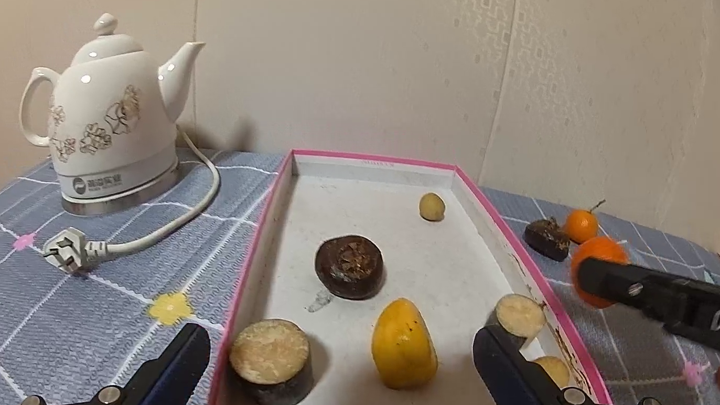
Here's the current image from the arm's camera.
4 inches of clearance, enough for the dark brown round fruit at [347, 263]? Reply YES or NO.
YES
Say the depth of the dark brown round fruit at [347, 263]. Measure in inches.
7.6
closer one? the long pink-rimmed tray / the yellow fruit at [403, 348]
yellow fruit
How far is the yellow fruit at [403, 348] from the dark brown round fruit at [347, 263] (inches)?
2.7
